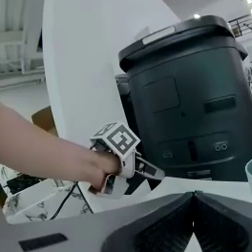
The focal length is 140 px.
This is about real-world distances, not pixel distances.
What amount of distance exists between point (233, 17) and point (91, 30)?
20.418 feet

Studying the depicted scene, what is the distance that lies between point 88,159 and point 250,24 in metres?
6.22

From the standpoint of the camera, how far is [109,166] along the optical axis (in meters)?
0.32

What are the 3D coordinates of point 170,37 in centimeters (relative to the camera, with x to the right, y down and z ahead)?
(13.0, -31.2, 44.6)

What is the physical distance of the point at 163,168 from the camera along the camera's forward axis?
0.64 meters

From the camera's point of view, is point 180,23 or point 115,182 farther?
point 180,23

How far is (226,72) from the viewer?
0.40m

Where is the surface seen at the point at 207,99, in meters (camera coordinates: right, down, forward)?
(0.283, -0.096, 0.454)

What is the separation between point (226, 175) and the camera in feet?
1.50

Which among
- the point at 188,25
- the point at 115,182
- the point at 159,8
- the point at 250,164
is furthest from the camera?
the point at 159,8

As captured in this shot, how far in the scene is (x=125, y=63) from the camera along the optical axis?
0.62 meters

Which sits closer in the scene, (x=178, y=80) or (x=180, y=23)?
(x=180, y=23)

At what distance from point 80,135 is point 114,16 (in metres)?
1.95

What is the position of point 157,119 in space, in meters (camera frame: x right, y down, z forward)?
(0.129, -0.026, 0.602)

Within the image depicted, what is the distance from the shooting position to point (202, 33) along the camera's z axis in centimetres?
40.5

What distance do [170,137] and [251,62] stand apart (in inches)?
232.07

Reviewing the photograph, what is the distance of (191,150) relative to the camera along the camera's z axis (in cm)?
53.2

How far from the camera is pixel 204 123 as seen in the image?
47.6 cm

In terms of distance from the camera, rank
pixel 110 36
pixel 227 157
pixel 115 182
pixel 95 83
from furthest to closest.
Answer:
pixel 110 36 → pixel 95 83 → pixel 227 157 → pixel 115 182

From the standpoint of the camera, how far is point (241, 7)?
10.084ft

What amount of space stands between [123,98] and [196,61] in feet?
1.91

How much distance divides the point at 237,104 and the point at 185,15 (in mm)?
6037
